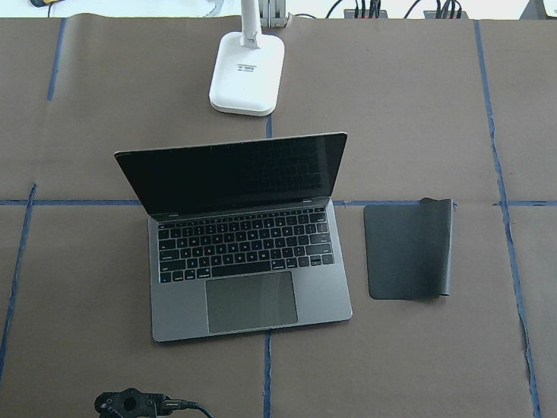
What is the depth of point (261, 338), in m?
0.815
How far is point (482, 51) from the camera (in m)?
1.017
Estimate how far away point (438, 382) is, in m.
0.794
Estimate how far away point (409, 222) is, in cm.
89.0
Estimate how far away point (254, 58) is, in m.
0.978
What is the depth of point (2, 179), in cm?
91.0
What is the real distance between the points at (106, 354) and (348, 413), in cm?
37.3
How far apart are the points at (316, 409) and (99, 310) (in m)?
0.367
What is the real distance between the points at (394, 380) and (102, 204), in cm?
55.3
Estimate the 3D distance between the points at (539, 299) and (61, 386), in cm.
74.8
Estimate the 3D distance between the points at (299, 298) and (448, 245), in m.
0.259
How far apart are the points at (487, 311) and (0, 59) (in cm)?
98.0
